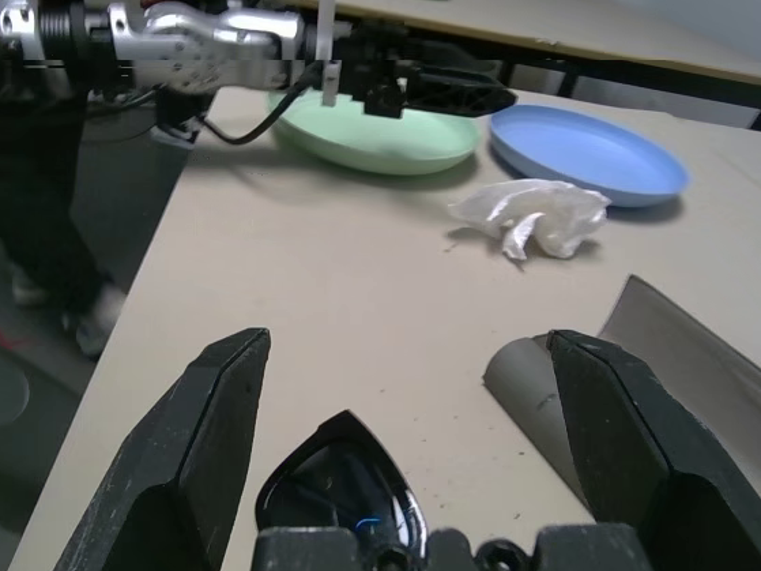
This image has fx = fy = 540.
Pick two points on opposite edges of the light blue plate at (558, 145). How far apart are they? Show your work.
Real size ≈ 18.2 cm
Edges: (490, 123), (684, 187)
Apparent size = √((684 − 490)² + (187 − 123)²) = 204 px
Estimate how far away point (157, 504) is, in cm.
7.6
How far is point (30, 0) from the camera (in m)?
0.304
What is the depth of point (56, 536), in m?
0.167
